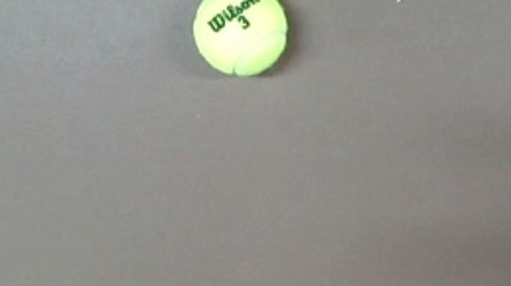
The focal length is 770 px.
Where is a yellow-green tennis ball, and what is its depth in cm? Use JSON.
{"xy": [241, 22], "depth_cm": 54.3}
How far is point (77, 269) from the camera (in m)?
0.642
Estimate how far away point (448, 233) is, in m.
0.634
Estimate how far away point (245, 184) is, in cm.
62.7
